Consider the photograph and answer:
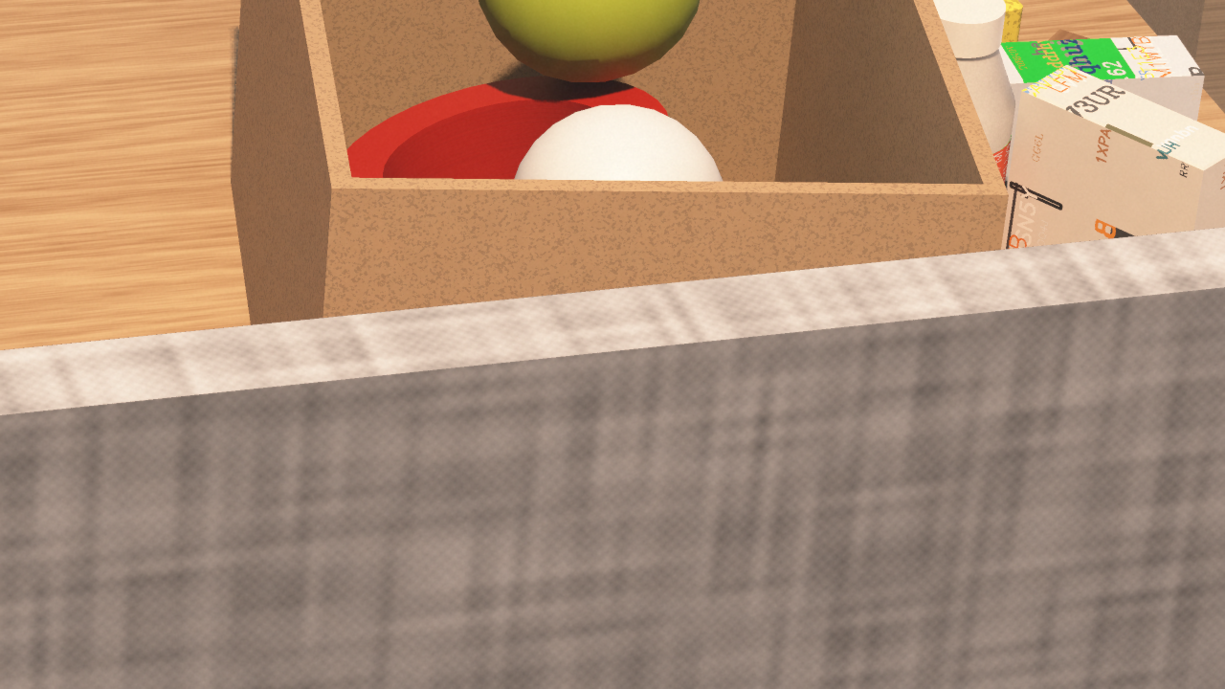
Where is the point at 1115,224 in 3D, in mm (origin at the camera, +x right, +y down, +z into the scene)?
(169, -40, 1773)

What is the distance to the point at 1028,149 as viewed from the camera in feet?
5.858

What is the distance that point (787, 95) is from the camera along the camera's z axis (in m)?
1.859

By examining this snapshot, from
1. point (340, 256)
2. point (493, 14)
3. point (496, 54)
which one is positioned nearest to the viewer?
point (340, 256)

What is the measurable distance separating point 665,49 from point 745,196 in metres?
0.167

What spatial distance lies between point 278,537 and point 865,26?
0.842 meters

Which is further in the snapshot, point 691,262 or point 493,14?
point 493,14

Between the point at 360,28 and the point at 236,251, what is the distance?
8.9 centimetres

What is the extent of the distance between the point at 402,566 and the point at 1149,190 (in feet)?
2.862

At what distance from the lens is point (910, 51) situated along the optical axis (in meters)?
1.656

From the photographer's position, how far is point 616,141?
5.175 ft

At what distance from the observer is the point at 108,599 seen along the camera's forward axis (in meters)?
0.901

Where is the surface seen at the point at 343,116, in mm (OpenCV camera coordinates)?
(-94, -80, 1844)

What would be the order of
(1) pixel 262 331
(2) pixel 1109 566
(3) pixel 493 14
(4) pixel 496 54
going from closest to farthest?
1. (1) pixel 262 331
2. (2) pixel 1109 566
3. (3) pixel 493 14
4. (4) pixel 496 54

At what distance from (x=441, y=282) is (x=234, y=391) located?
65.4cm

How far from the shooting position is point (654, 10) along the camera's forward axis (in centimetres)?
167.5

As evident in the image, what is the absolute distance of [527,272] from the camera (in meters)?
1.543

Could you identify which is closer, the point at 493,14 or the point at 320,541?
the point at 320,541

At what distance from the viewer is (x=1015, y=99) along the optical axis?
5.990 ft

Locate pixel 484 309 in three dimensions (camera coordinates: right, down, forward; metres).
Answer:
(-0.022, -0.006, 0.917)

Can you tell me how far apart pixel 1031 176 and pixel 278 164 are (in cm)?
27.1

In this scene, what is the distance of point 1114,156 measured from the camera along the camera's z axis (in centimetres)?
176.3
